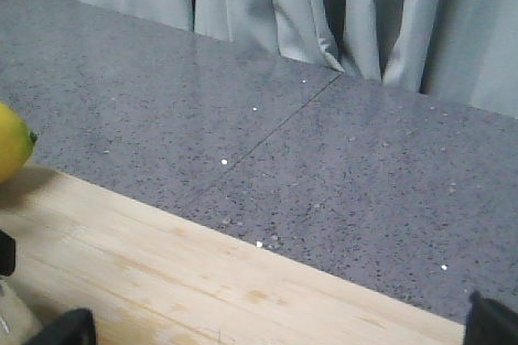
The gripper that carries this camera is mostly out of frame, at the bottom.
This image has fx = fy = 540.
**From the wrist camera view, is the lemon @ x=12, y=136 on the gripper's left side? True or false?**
True

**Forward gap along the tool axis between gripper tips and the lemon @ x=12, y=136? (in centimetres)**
21.9

